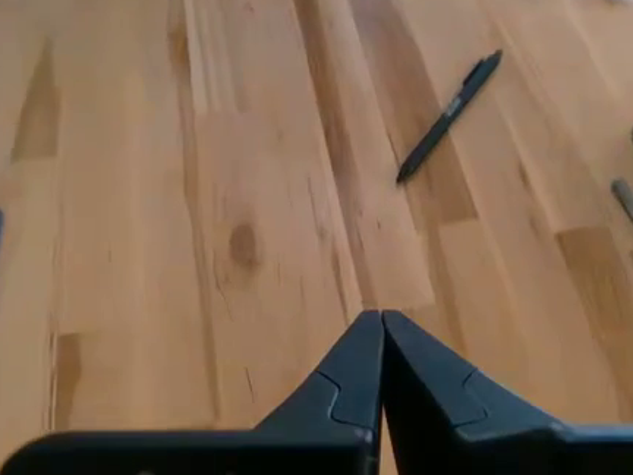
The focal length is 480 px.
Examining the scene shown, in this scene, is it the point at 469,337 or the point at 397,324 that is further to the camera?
the point at 469,337

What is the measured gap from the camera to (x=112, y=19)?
14.91 inches

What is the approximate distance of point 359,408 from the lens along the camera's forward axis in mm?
62

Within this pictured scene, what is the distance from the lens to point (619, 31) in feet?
1.22

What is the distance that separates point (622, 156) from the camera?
321 millimetres

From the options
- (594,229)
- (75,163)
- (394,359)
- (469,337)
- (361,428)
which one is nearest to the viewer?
(361,428)

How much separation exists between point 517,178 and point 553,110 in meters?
0.07

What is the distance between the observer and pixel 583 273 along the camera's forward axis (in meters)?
0.28

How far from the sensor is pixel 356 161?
0.32 metres

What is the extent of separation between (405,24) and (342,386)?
1.208ft

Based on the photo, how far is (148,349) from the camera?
0.879 feet

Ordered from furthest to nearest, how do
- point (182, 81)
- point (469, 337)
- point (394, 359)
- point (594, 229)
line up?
point (182, 81) > point (594, 229) > point (469, 337) > point (394, 359)

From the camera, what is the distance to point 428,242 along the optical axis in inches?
11.59

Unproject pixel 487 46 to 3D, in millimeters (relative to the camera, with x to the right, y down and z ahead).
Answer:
(133, -149, 365)

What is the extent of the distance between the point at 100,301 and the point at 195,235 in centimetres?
6.6

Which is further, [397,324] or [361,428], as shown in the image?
[397,324]

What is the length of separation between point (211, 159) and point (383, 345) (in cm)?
26.2

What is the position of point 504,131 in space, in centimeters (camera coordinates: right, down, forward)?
(13.4, -7.5, 33.1)

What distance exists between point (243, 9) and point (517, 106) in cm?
22.6

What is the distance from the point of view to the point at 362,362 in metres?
0.08

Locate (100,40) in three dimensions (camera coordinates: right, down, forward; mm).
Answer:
(-163, -149, 369)

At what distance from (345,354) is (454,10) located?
38.0 centimetres

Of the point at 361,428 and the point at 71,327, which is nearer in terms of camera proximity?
the point at 361,428
